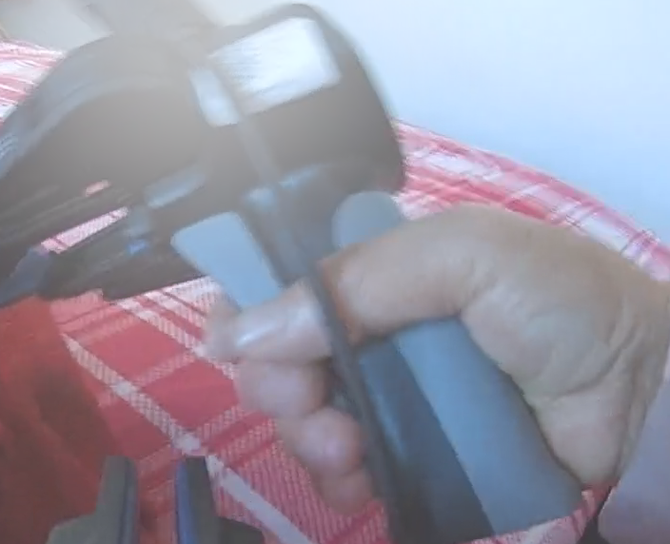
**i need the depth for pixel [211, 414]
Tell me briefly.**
Depth: 23.3 cm.

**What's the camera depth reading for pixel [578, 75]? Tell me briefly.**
About 125.8 cm from the camera.

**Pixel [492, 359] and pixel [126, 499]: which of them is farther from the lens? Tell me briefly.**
Pixel [492, 359].

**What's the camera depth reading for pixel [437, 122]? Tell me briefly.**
152.4 cm from the camera.

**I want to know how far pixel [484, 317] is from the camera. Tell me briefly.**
Somewhere near 13.8 cm.

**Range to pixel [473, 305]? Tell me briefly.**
Somewhere near 14.0 cm.

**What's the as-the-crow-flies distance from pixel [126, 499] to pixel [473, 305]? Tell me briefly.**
It comes to 9.1 cm.

